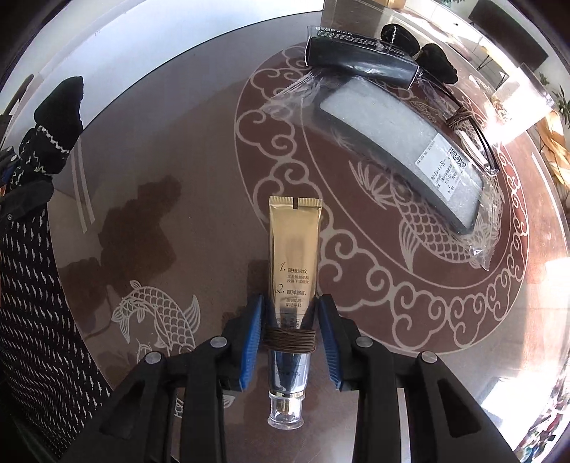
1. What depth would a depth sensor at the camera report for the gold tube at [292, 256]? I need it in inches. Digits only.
4.5
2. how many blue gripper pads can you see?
two
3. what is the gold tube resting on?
The gold tube is lying on the dark brown tabletop.
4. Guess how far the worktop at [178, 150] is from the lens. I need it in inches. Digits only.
5.5
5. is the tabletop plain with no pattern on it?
no, it's patterned
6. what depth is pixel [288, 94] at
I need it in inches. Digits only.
6.1
